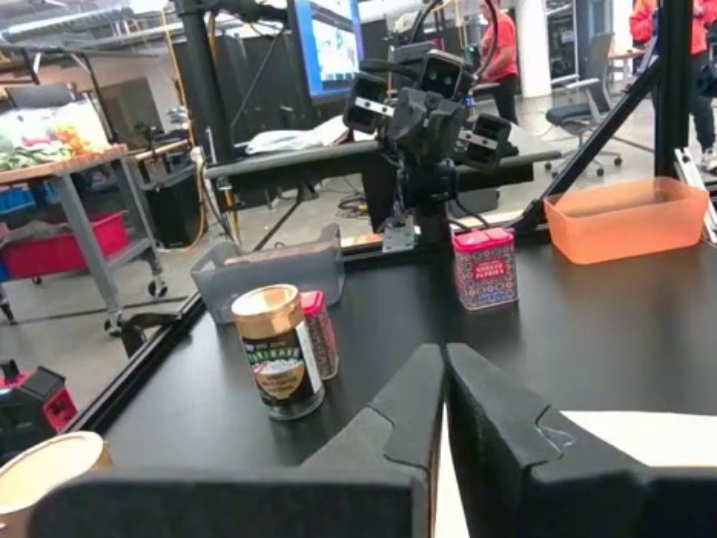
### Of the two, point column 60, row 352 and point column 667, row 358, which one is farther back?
Point column 60, row 352.

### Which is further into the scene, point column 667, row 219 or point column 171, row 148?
Point column 171, row 148.

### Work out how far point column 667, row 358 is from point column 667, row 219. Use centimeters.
26.2 cm.

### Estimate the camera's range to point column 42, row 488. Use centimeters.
26.5 cm.

